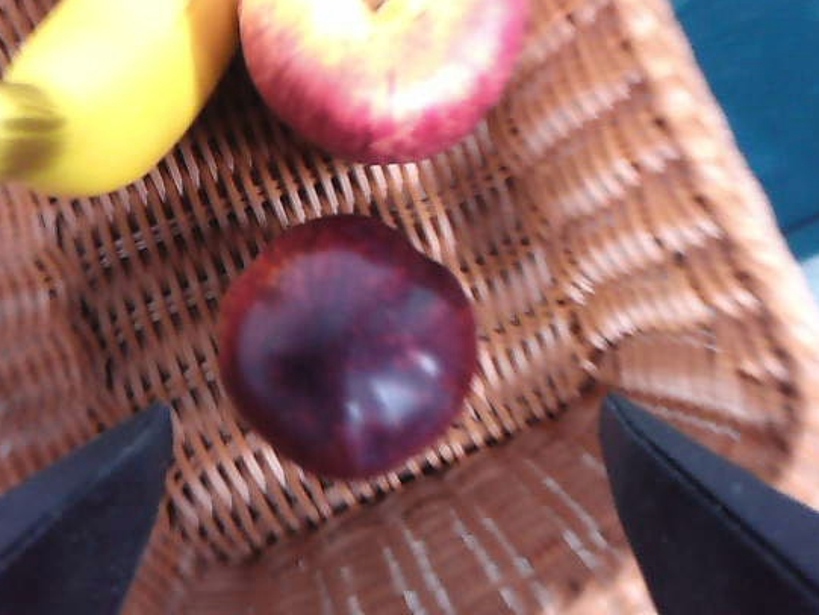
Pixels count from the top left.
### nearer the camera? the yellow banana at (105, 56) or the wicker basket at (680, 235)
The yellow banana.

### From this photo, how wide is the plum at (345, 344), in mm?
56 mm.

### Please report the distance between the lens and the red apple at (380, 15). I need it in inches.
5.8 in.

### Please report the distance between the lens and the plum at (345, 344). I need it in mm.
137 mm.

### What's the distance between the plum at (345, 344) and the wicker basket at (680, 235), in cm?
8.9 cm.

